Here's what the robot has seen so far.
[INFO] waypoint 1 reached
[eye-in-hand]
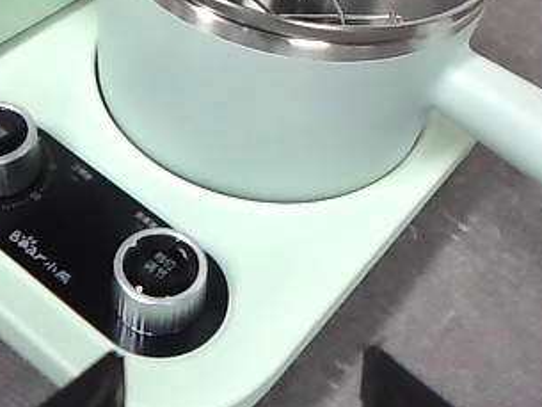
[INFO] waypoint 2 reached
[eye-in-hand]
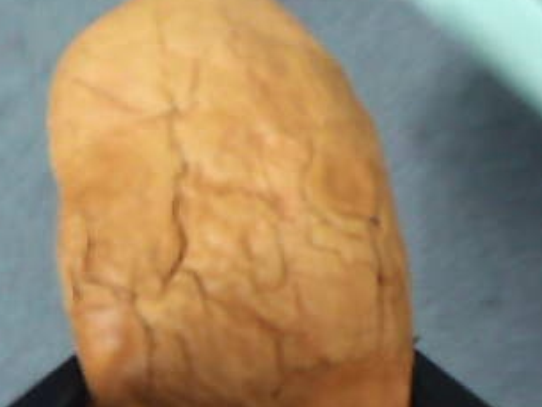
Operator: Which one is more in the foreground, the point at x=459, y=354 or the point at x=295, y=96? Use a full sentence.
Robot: Measured from the camera, the closer of the point at x=459, y=354 and the point at x=295, y=96 is the point at x=295, y=96.
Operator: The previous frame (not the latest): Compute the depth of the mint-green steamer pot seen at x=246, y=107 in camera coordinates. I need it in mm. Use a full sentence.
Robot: In camera coordinates, the mint-green steamer pot seen at x=246, y=107 has a depth of 284 mm.
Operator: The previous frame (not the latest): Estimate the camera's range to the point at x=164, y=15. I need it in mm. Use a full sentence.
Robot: From the look of it, the point at x=164, y=15 is 270 mm from the camera.
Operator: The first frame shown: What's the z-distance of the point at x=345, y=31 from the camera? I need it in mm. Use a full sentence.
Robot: The point at x=345, y=31 has a depth from the camera of 259 mm.
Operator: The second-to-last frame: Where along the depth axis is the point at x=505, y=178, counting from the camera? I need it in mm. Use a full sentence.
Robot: The depth of the point at x=505, y=178 is 436 mm.
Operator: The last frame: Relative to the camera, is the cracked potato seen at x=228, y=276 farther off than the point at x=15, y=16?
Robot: Nope.
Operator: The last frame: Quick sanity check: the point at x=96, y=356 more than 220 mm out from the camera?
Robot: Nope.
